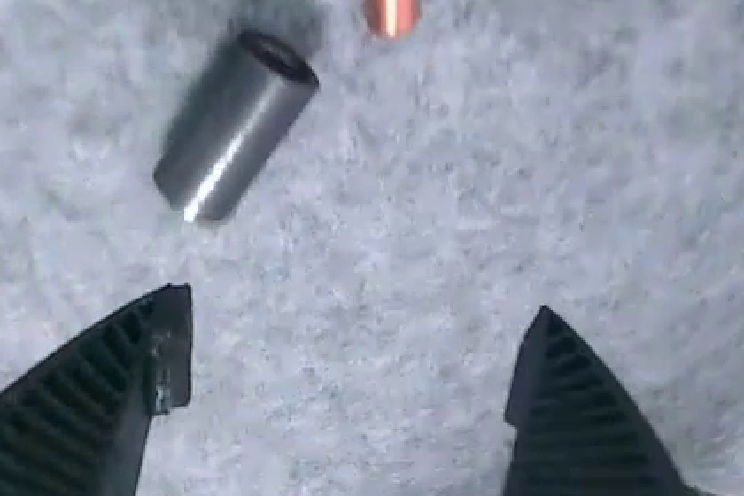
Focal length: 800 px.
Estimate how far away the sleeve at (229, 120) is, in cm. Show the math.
Physical size ≈ 3.8 cm
Edge pixels: (170, 205), (285, 43)
Size in pixels = √((285 - 170)² + (205 - 43)²) = 199 px
Distance from the camera = focal length × physical size / size in pixels = 800 × 3.8 / 199 = 15.3 cm
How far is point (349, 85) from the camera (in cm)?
16.1
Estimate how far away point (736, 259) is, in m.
0.194
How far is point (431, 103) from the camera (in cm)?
16.4
